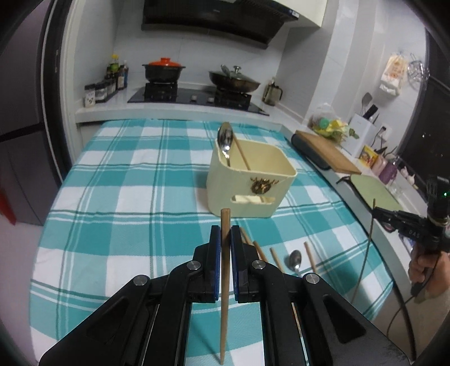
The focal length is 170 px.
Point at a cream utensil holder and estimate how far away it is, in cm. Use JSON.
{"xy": [255, 192], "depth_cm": 32.2}
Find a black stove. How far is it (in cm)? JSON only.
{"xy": [152, 93], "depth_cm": 76.1}
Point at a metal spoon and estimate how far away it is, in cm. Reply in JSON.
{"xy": [296, 256], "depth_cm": 29.2}
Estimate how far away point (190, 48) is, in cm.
89.7
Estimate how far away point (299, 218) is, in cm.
41.0
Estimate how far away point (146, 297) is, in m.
0.053
